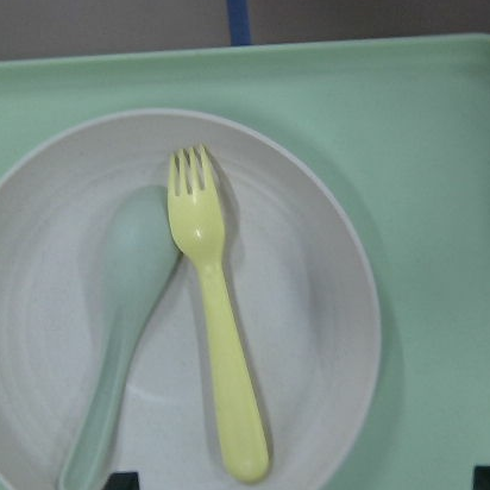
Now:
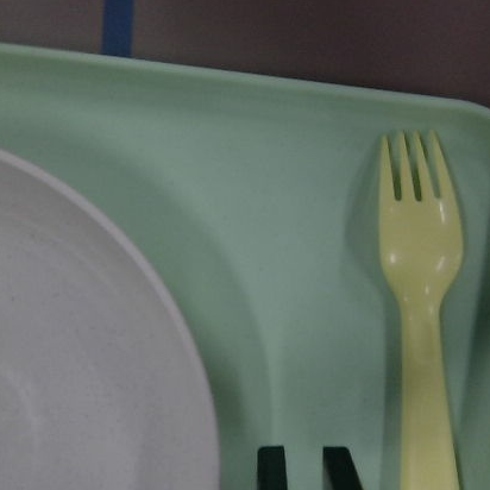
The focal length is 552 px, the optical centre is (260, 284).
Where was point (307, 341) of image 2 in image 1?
[404, 212]
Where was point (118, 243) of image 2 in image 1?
[284, 157]
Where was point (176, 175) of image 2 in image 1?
[297, 120]
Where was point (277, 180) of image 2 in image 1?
[364, 111]
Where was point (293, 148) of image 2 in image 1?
[370, 88]
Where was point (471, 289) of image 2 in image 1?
out of view
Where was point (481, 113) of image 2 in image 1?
out of view
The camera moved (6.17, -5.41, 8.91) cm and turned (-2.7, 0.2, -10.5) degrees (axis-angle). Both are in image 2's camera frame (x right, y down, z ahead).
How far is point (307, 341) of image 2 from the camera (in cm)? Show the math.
Same point in image 1: (404, 212)
Lens distortion: small
With the camera's turn undone = (404, 212) rotated by (2.7, -0.2, 10.5) degrees = (416, 213)
Parallax in y = 213 - 341 = -128 px
Pixels from centre = 213 - 284 = -71 px
Depth = (focal length × move down - pixels from centre × move ahead) / parallax = (552 × (-5.41) - (-71) × 8.91) / (-128) = (-2986.32 - (-632.61)) / (-128) = -2353.71 / (-128) = 18.4 cm
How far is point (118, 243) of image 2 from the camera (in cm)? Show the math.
Same point in image 1: (284, 157)
Lens distortion: small
With the camera's turn undone = (284, 157) rotated by (2.7, -0.2, 10.5) degrees = (308, 136)
Parallax in x = 308 - 118 = 190 px
Pixels from centre = 308 - 260 = 48 px
Depth = (focal length × move right - pixels from centre × move ahead) / parallax = (552 × 6.17 - 48 × 8.91) / 190 = (3405.84 - 427.68) / 190 = 2978.16 / 190 = 15.7 cm
